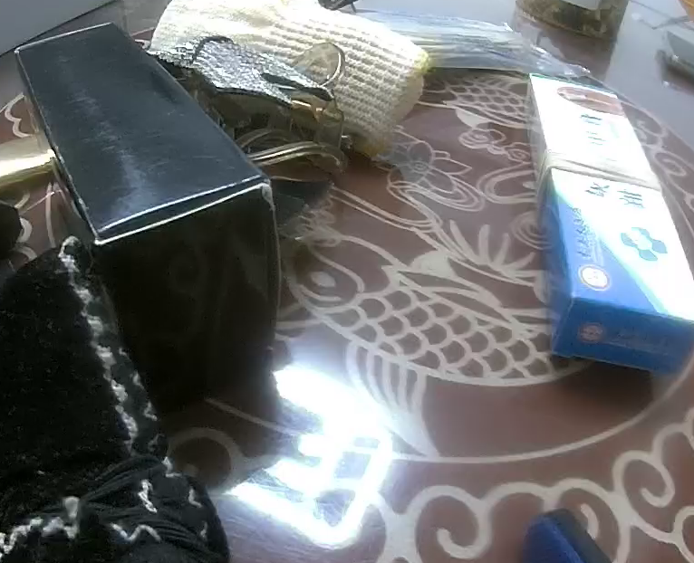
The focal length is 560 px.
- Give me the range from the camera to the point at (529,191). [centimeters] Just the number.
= 23.7
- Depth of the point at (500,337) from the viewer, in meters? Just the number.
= 0.179
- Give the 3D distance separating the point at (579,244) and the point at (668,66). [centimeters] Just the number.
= 36.4
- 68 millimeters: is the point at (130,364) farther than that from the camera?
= Yes.
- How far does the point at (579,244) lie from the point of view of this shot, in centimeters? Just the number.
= 16.9
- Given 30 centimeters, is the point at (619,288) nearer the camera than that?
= Yes.
